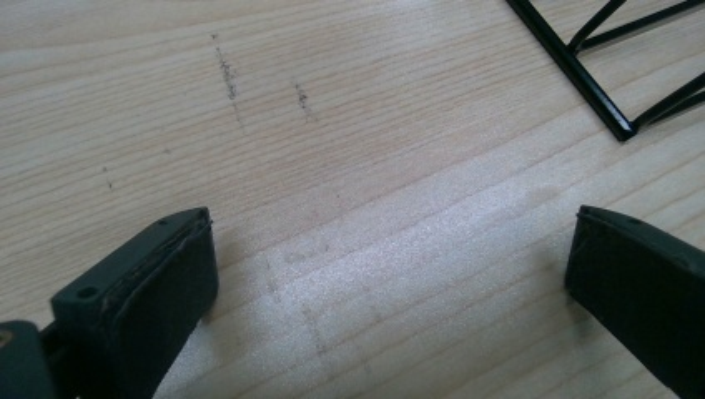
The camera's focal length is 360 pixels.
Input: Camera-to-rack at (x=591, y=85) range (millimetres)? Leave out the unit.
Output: 114
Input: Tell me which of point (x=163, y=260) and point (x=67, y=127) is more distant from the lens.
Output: point (x=67, y=127)
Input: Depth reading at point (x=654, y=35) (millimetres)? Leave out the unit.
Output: 124
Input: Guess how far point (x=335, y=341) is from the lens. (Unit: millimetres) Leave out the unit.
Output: 92
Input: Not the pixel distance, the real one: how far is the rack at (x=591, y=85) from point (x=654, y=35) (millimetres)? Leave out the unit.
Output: 37
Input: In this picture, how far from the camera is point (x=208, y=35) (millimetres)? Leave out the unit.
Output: 127
